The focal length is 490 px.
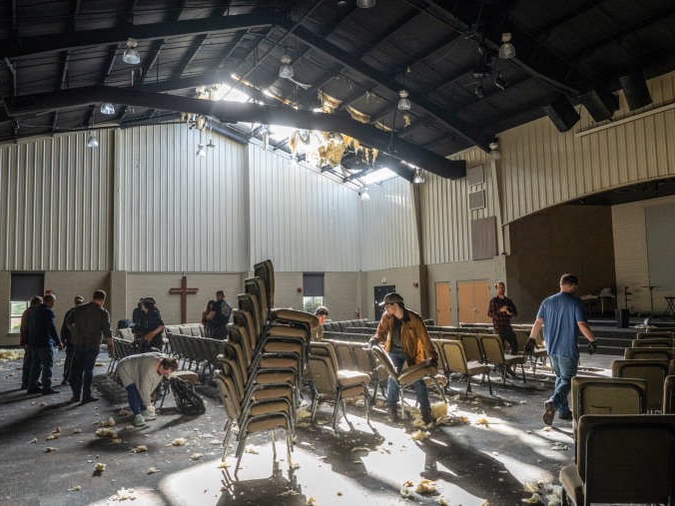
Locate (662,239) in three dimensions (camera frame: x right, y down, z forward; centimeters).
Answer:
(1118, -48, 1679)

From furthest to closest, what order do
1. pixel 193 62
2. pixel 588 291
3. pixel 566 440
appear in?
1. pixel 588 291
2. pixel 193 62
3. pixel 566 440

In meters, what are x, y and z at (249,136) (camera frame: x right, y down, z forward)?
(-3.64, -4.82, 20.34)

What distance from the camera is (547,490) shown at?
3624 mm

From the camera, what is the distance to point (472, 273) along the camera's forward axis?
16321 millimetres

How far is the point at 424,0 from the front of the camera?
8.95m

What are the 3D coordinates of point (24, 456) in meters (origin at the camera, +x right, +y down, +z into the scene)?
(-3.15, 2.05, 4.99)

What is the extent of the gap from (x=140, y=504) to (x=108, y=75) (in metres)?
11.9

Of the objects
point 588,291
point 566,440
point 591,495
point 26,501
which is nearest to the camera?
point 591,495

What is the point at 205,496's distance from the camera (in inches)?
148

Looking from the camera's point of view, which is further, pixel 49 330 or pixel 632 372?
pixel 49 330

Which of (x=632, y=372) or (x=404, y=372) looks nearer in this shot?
(x=632, y=372)

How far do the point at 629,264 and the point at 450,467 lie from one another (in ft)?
55.0

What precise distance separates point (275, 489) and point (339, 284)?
18.2 m

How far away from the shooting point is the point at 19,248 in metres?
17.1

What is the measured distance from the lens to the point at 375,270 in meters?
21.6

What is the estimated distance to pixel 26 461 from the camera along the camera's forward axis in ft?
15.8

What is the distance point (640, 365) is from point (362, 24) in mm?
9592

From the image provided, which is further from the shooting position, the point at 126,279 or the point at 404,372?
the point at 126,279

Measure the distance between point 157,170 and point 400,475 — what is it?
17.5 metres

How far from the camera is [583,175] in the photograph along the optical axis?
40.2ft

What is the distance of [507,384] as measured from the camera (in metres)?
8.01

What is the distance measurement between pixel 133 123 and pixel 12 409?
1331 centimetres
